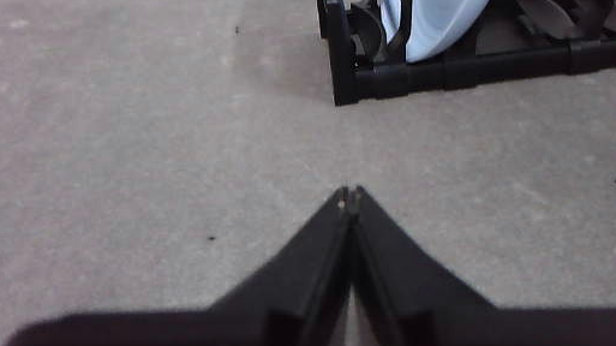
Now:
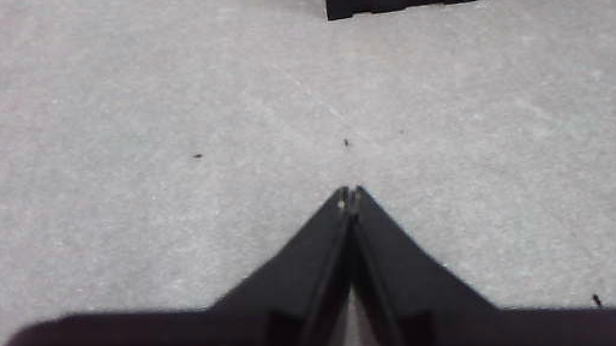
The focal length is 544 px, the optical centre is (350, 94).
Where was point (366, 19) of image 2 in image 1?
[371, 105]
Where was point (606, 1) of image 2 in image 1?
[597, 89]
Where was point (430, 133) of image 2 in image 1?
[432, 217]
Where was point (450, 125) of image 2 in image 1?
[452, 208]
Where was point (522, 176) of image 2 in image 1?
[521, 259]
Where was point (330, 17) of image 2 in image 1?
[338, 103]
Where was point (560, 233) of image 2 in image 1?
hidden
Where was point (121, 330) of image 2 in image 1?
on the gripper
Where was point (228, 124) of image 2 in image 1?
[241, 207]
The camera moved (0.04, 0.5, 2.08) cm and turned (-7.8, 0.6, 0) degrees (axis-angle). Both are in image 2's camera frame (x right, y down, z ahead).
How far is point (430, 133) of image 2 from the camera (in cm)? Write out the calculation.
Match in image 1: (432, 217)
Lens distortion: small
Without the rotation = (432, 217) rotated by (7.8, -0.6, 0) degrees = (425, 141)
Shift in y = 141 - 133 = 8 px, too small to triangulate
Depth ~ 27.0 cm
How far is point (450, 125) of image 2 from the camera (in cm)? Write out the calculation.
Match in image 1: (452, 208)
Lens distortion: small
Without the rotation = (452, 208) rotated by (7.8, -0.6, 0) degrees = (444, 132)
Shift in y = 132 - 125 = 7 px, too small to triangulate
Depth ~ 27.3 cm
